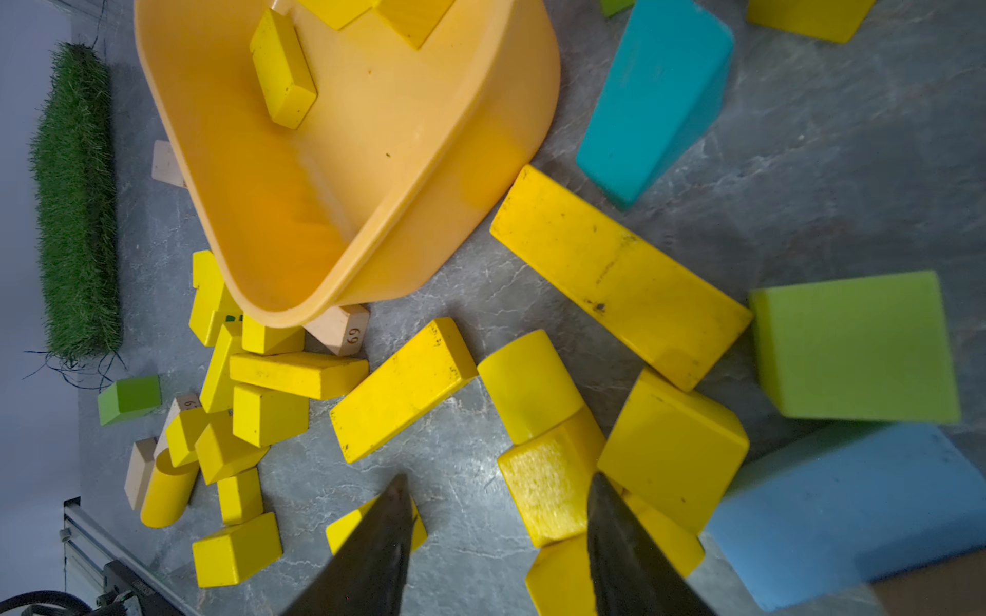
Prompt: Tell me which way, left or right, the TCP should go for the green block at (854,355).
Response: Right.

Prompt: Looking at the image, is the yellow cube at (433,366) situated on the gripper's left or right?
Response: Left.

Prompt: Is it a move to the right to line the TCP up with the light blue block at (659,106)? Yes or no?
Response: Yes.

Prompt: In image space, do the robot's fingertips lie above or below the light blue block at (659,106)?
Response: Below.

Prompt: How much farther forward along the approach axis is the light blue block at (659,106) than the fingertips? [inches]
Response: 2.1 inches.

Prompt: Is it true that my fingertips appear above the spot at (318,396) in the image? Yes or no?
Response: No.

